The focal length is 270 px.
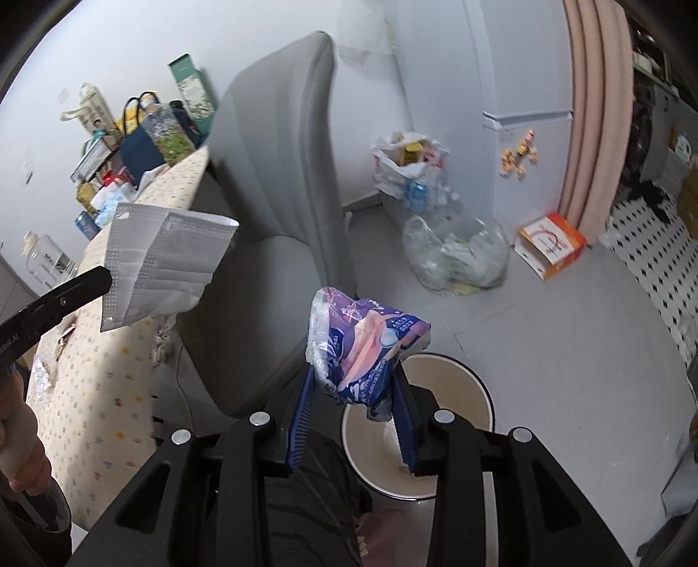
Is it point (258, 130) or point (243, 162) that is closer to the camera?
point (258, 130)

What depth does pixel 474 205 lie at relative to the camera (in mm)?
876

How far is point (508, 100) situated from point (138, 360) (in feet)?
3.026

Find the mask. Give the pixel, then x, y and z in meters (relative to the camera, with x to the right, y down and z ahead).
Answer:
(161,266), at (-0.121, -0.021, 0.142)

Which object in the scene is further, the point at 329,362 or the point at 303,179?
the point at 303,179

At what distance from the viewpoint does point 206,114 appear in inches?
27.54

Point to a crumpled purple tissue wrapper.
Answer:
(361,344)

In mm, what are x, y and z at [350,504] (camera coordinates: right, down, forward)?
(1, 293, 301)

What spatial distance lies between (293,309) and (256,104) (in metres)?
0.459

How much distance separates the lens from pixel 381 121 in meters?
0.974

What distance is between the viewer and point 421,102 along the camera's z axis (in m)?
0.804

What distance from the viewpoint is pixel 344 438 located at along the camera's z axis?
0.382m

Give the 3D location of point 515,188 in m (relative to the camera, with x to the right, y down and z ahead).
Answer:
(0.561, -0.373, 0.723)

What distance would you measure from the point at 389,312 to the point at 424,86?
1004mm

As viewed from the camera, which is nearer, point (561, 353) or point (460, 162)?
point (561, 353)

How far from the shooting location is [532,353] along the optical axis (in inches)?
28.27

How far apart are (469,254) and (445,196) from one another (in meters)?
0.285

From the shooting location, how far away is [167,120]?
0.441m

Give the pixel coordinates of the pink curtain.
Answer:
(598, 109)

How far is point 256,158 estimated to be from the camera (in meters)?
0.538
